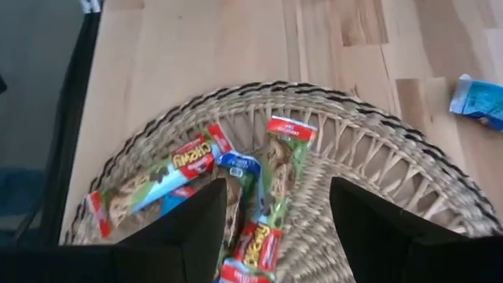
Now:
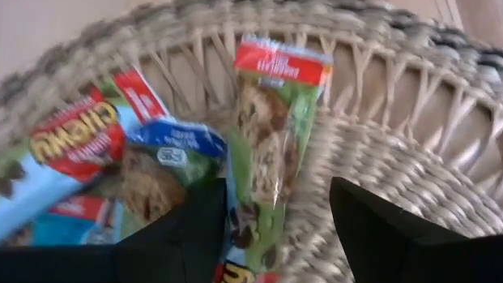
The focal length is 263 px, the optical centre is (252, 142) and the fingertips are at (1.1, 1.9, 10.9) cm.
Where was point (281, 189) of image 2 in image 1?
[285, 191]
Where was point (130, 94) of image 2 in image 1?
[216, 138]
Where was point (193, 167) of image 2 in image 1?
[245, 178]
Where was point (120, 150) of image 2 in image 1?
[211, 166]
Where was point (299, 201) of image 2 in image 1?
[296, 201]
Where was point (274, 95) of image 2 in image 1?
[285, 145]
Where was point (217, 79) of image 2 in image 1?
[259, 132]
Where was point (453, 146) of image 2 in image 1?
[386, 181]
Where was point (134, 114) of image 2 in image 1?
[217, 148]
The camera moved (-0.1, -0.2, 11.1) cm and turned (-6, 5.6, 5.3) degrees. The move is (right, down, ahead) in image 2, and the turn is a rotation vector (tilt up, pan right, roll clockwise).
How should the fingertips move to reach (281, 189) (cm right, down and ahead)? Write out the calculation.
Same point in image 1: (285, 191)
Lens distortion: small
Corrected for the turn = (285, 191) rotated by (6, -5.6, -5.3) degrees = (262, 161)
Shift in y = 161 − 189 = -28 px
Pixels from centre = 161 − 142 = 19 px
Depth = (focal length × move down − pixels from centre × move ahead) / shift = (263 × (-0.2) − 19 × 11.1) / (-28) = (-52.6 − 210.9) / (-28) = -263.5 / (-28) = 9.4 cm
Right of the camera = (x − centre x) × depth / focal length = (281 − 252) × 9.4 / 263 = 1.0 cm
Down from the camera = (y − centre y) × depth / focal length = (189 − 142) × 9.4 / 263 = 1.7 cm
From the fingertips = (right, down, depth) − fingertips = (1.0, 1.7, 9.4) − (1.1, 1.9, 10.9) = (-0.1, -0.2, -1.5) cm
Between the fingers? yes
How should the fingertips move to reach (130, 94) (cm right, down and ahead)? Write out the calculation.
Same point in image 1: (216, 138)
Lens distortion: small
Corrected for the turn = (216, 138) rotated by (6, -5.6, -5.3) degrees = (188, 115)
Shift in x = 188 − 130 = 58 px
Pixels from centre = 188 − 252 = -64 px
Depth = (focal length × move right − pixels from centre × move ahead) / shift = (263 × (-0.1) − (-64) × 11.1) / 58 = (-26.3 − (-710.4)) / 58 = 684.1 / 58 = 11.8 cm
Right of the camera = (x − centre x) × depth / focal length = (130 − 252) × 11.8 / 263 = -5.5 cm
Down from the camera = (y − centre y) × depth / focal length = (94 − 142) × 11.8 / 263 = -2.2 cm
From the fingertips = (right, down, depth) − fingertips = (-5.5, -2.2, 11.8) − (1.1, 1.9, 10.9) = (-6.6, -4.1, 0.9) cm
Between the fingers? no
